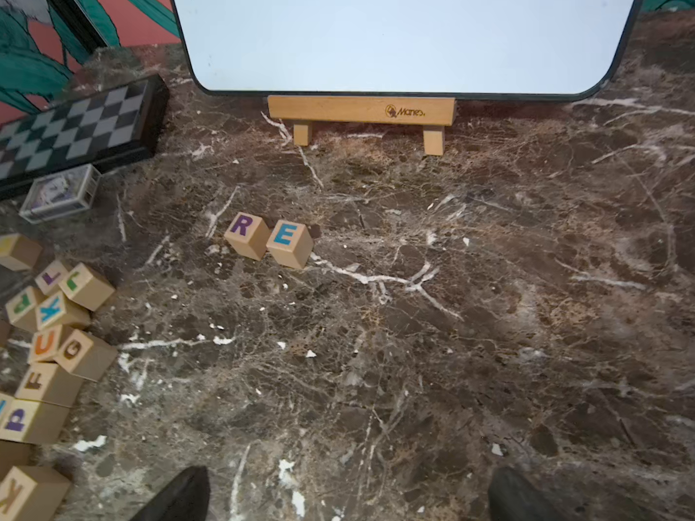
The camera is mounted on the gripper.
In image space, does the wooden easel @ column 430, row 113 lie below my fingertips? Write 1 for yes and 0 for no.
0
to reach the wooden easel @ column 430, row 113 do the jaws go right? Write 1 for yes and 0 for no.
1
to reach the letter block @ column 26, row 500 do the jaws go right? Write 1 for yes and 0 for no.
0
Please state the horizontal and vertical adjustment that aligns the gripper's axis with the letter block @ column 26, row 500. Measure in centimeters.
23.7 centimeters to the left, 14.7 centimeters down
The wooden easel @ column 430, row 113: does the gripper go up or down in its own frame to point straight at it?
up
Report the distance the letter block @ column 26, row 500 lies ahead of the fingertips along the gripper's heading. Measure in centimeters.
8.7 centimeters
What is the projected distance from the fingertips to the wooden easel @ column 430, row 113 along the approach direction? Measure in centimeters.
27.8 centimeters
